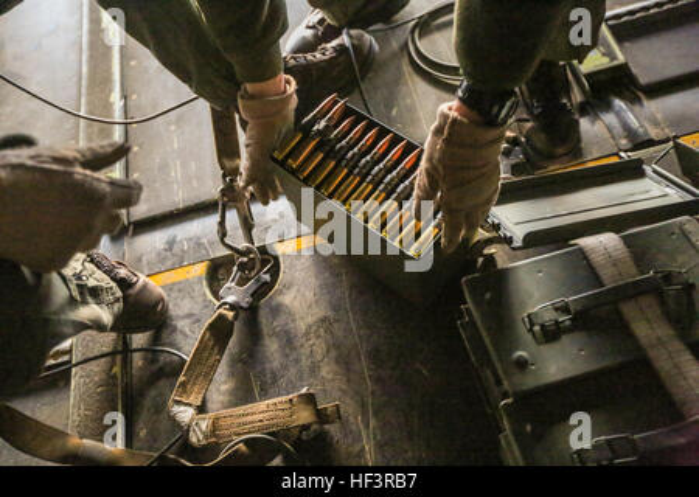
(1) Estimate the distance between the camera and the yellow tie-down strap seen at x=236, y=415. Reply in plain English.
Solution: The camera is 748 millimeters from the yellow tie-down strap seen at x=236, y=415.
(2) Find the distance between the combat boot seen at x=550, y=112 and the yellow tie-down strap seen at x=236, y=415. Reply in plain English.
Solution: Roughly 614 millimeters.
